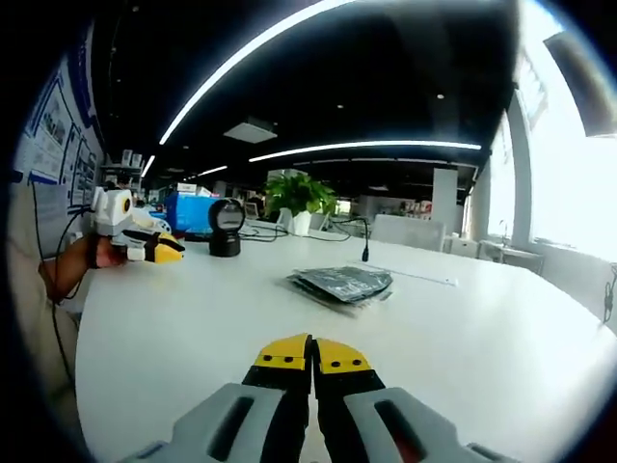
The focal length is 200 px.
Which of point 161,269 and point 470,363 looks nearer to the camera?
point 470,363

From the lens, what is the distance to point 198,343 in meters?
0.138

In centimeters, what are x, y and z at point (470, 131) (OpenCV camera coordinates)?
(269.2, -190.4, 253.6)

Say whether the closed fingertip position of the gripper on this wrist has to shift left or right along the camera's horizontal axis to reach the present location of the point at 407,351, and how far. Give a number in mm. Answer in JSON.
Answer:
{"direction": "right", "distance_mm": 70}

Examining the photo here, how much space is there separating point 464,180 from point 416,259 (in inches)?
219.28

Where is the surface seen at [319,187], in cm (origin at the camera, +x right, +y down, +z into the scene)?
(-0.3, -24.4, 96.6)

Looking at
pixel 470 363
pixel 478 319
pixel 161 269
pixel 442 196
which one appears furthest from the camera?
pixel 442 196

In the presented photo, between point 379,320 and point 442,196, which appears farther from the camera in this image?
point 442,196

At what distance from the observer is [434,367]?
0.131 meters

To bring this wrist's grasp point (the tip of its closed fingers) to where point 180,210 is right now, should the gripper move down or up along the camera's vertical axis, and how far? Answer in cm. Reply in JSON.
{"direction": "up", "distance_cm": 15.8}

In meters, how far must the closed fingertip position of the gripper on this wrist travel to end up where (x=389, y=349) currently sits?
0.081

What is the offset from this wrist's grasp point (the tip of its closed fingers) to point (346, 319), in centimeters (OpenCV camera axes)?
(1.9, 3.9, 9.5)

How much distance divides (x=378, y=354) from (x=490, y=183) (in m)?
4.465

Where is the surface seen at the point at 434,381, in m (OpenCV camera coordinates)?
(0.089, 0.112, 0.112)

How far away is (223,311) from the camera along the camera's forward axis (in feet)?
0.675

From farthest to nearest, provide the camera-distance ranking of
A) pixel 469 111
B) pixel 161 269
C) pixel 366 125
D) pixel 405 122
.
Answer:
1. pixel 366 125
2. pixel 405 122
3. pixel 469 111
4. pixel 161 269

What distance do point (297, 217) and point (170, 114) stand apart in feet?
13.921

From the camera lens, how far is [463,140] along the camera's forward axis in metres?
2.888

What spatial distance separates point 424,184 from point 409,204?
0.694m

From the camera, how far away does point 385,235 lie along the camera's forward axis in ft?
3.806

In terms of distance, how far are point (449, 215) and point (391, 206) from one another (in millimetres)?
1531

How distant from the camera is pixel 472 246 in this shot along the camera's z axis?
2.218 meters

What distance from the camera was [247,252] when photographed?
521mm

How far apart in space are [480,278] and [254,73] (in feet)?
10.654

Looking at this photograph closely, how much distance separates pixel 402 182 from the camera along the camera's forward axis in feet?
15.982

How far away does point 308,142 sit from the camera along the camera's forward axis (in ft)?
14.169
